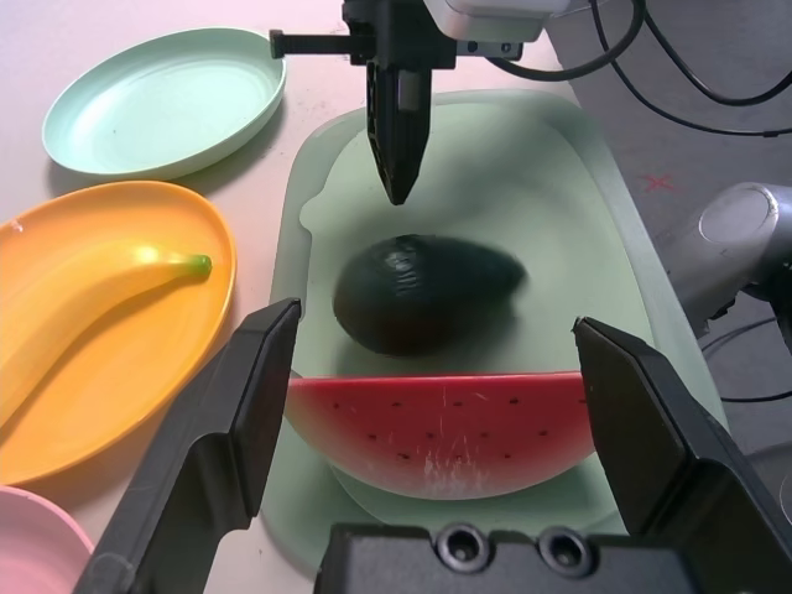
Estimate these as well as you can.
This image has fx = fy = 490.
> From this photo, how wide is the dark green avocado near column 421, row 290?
That'd be about 2.3 inches.
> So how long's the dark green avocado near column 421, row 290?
I'd guess 3.5 inches.
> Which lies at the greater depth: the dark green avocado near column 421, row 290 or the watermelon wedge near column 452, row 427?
the dark green avocado
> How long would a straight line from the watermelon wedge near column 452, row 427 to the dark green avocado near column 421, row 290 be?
That's roughly 3.5 inches.
